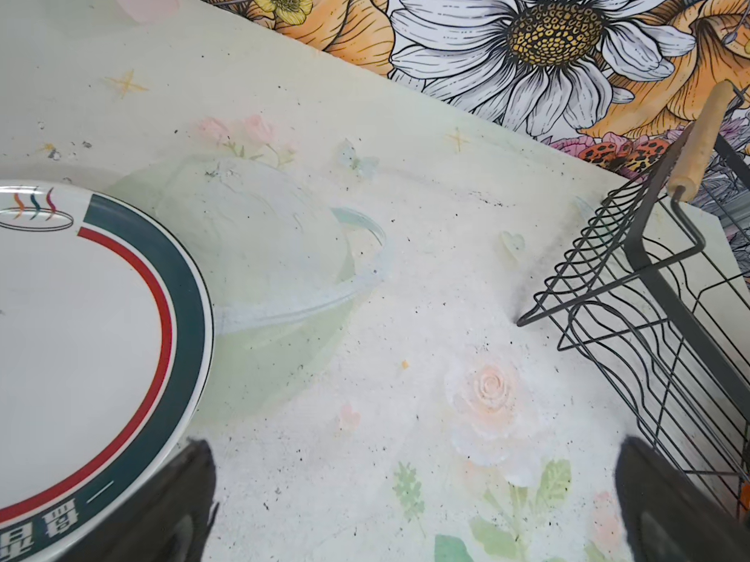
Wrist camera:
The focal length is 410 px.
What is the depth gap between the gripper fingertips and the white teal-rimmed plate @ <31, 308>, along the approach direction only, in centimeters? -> 12 cm
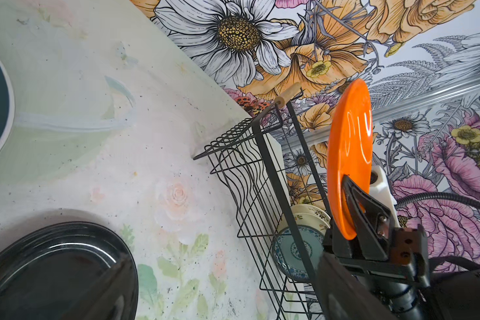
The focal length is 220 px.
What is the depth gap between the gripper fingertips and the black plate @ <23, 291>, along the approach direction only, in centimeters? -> 6 cm
